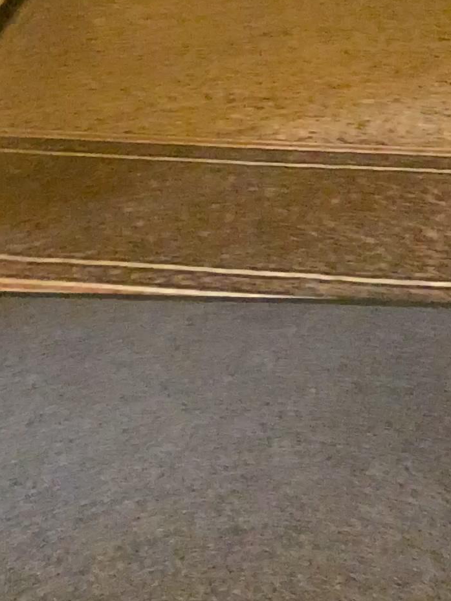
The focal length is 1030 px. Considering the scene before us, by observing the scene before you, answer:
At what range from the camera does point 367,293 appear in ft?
7.53

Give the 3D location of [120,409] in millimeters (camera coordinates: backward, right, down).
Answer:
(-2043, -204, 211)

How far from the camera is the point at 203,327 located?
2228 mm

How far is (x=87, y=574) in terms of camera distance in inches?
68.7

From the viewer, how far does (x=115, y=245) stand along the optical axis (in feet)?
8.15

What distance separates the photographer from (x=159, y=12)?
358cm

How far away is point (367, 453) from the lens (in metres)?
1.93

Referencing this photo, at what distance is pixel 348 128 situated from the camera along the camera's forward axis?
9.46 feet

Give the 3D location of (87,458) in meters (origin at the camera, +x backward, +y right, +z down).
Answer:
(-1.95, -0.26, 0.29)

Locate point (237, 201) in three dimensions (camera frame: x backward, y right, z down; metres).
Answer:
(-2.62, 0.03, -0.25)

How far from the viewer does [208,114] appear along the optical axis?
2976 millimetres

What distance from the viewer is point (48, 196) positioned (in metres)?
2.67
